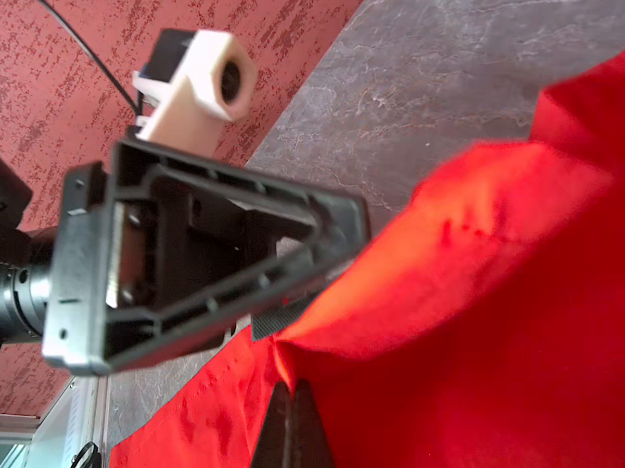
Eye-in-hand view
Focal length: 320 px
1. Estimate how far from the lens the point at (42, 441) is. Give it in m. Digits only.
0.564
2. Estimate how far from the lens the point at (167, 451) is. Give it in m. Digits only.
0.295
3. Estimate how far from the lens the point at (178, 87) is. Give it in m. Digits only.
0.146
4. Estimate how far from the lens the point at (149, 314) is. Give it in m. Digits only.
0.090
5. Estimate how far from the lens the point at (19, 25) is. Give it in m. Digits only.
0.320
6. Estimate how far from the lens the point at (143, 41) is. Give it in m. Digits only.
0.378
